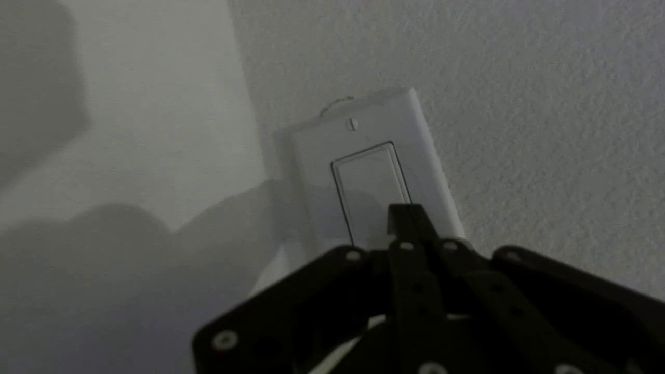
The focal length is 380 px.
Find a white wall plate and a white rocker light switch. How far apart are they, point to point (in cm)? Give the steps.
White wall plate: at (423, 161), depth ≈ 18.7 cm
White rocker light switch: at (367, 178), depth ≈ 19.3 cm
Difference in the image plane ≈ 2.8 cm
Depth difference = 19.3 − 18.7 = 0.6 cm
Total distance = √(difference in the image plane² + depth difference²) = √(2.8² + 0.6²) = 2.9 cm
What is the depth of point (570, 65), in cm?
17.5
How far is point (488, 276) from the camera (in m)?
0.10
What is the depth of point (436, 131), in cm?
19.0
